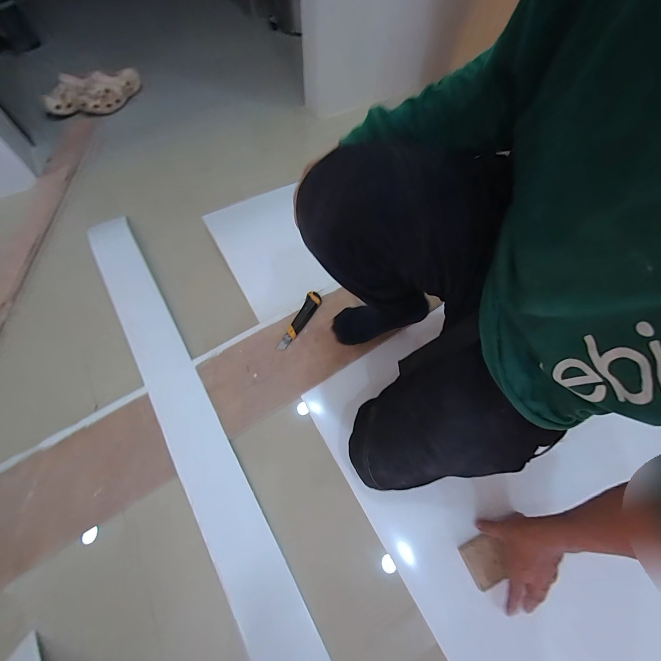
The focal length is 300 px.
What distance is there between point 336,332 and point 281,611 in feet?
1.899

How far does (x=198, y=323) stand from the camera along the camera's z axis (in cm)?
95.6

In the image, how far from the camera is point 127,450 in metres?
0.600

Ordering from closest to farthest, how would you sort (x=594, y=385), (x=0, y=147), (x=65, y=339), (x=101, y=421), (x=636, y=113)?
(x=636, y=113)
(x=594, y=385)
(x=101, y=421)
(x=65, y=339)
(x=0, y=147)

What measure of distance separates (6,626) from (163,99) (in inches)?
65.69

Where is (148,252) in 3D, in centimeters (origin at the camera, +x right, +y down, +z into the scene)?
(-51.3, -22.0, 84.4)

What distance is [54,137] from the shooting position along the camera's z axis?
39.71 inches

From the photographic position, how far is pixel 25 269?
29.81 inches

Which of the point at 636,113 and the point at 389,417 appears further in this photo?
the point at 389,417

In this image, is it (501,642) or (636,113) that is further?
(501,642)

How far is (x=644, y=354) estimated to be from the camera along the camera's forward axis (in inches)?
9.60

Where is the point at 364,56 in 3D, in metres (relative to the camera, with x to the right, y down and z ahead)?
(0.119, -0.971, 1.061)

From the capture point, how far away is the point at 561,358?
1.088 feet

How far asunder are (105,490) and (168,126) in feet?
4.571

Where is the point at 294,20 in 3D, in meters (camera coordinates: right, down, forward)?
(-0.177, -1.545, 1.493)

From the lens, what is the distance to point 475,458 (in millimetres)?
441

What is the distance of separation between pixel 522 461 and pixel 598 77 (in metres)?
0.455

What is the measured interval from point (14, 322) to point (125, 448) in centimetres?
42.4

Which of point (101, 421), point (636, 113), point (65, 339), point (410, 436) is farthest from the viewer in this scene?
point (65, 339)

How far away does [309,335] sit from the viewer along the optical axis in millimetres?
721

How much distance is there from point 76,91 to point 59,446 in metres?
1.223

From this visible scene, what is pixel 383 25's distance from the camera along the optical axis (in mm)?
1009

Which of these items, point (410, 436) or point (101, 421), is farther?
point (101, 421)
